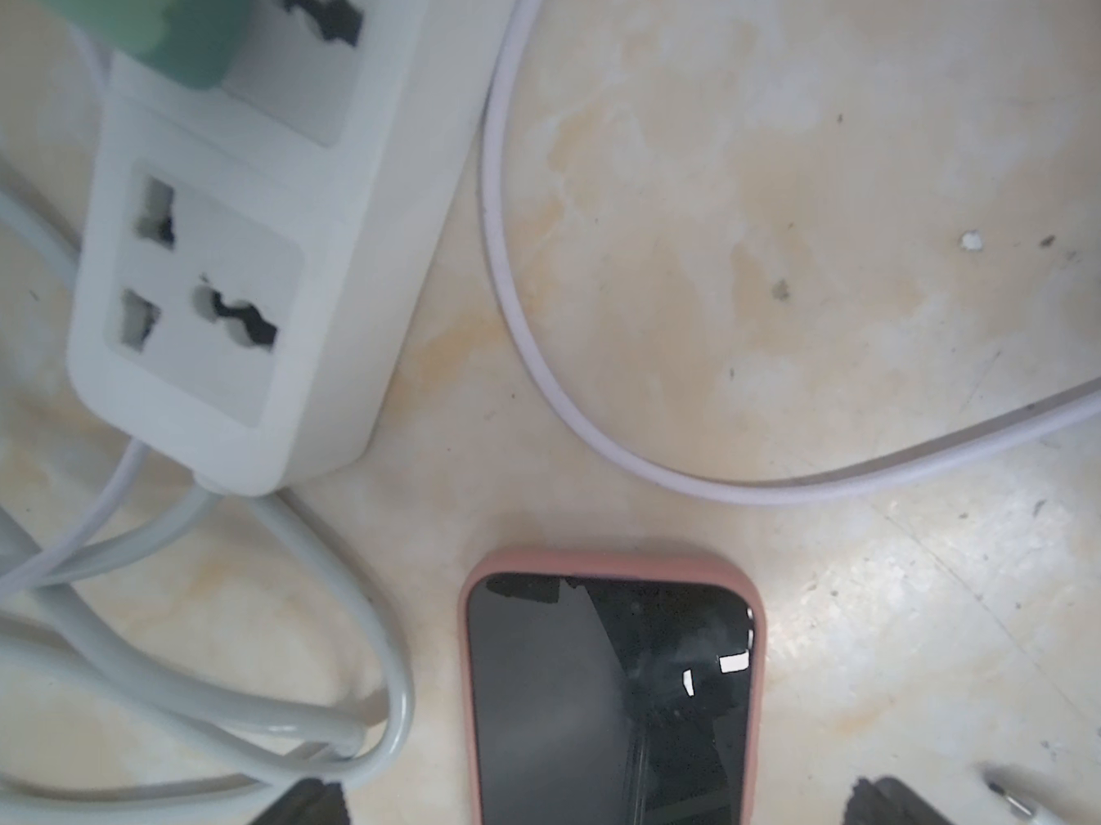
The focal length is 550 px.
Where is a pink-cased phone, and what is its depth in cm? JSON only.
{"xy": [612, 728], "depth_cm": 13.8}
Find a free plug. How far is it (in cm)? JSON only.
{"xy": [1008, 798], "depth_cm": 13.3}
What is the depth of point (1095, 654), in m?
0.12
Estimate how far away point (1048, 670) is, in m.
0.13
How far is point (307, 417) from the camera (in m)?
0.10
